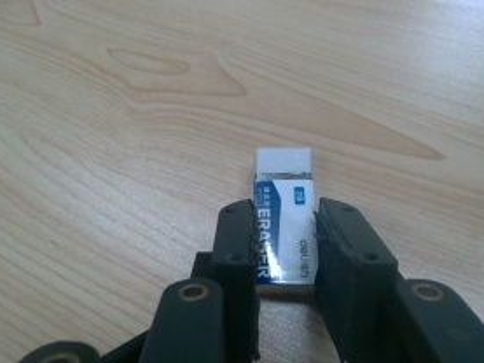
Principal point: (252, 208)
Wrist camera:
Estimate where the small white eraser is relative to the camera in 3D, returning x, y, z in millimetres with axes x right, y up, z backward.
Answer:
(7, -4, -91)
